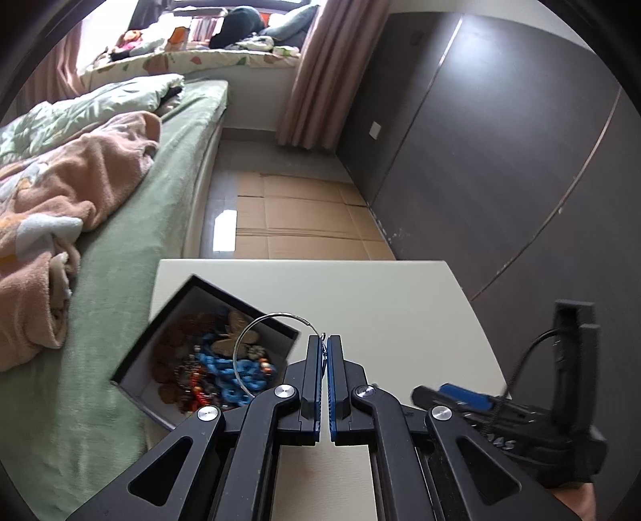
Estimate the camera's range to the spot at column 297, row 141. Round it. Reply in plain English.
It's about 141 cm away.
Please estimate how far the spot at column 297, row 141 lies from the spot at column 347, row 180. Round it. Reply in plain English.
Around 42 cm.
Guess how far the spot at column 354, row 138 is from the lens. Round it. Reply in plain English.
Looks like 139 cm.
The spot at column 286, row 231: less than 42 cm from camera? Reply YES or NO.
NO
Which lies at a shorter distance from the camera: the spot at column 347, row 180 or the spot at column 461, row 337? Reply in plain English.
the spot at column 461, row 337
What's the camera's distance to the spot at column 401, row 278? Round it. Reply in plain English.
34 cm.
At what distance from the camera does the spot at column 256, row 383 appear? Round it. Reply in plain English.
Approximately 16 cm.
